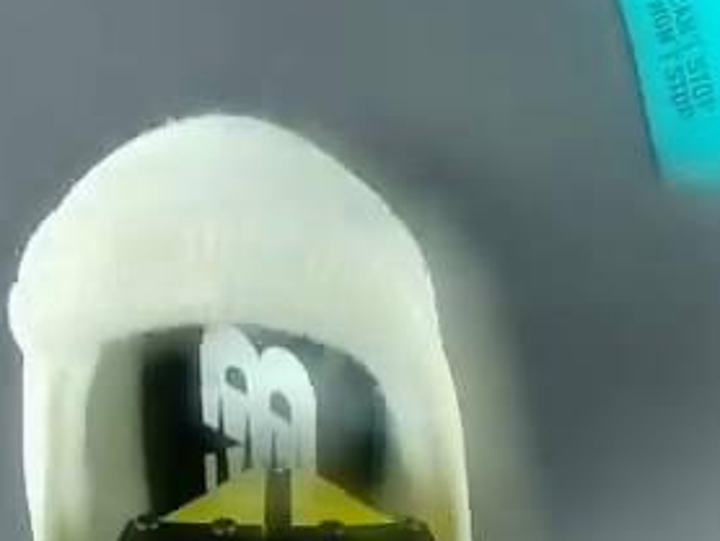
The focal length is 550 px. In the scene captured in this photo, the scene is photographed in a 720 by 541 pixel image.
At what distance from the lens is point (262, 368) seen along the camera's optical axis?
123 millimetres

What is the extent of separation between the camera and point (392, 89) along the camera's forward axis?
17.0 cm

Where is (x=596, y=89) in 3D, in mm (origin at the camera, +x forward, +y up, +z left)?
(192, 69, -95)

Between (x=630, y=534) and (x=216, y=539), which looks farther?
(x=630, y=534)

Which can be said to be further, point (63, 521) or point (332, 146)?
point (332, 146)

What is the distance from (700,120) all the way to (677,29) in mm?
35

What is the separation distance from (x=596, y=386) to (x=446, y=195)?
9.5cm

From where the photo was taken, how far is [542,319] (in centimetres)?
18.6

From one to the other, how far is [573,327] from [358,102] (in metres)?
0.110

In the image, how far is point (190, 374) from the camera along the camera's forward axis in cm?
12.3

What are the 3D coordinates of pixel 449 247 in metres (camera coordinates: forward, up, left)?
(0.176, 0.007, -0.029)

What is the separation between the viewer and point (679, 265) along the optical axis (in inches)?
8.08

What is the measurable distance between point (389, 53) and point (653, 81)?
11.1 cm

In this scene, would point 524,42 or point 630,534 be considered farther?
point 630,534

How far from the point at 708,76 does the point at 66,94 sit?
0.715 ft

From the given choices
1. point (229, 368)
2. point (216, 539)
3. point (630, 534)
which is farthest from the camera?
point (630, 534)

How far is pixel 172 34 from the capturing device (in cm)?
15.1

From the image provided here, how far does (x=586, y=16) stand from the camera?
19.1 centimetres

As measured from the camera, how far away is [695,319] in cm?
20.9

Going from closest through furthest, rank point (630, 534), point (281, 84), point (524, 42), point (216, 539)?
1. point (216, 539)
2. point (281, 84)
3. point (524, 42)
4. point (630, 534)

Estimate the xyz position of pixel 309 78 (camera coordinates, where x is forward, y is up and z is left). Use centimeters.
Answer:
(16.3, 6.0, 1.5)

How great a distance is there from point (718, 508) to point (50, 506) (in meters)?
0.296

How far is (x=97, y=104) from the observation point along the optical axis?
146 millimetres
